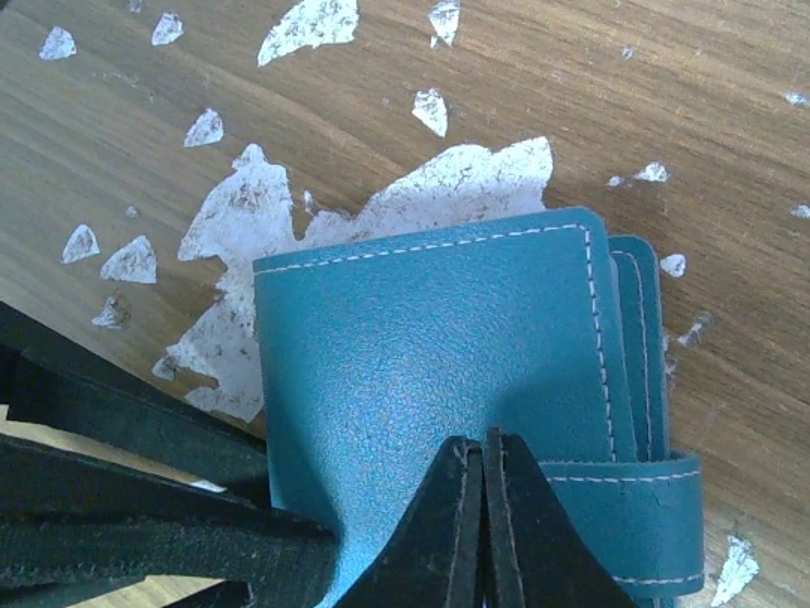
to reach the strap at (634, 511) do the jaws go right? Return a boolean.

true

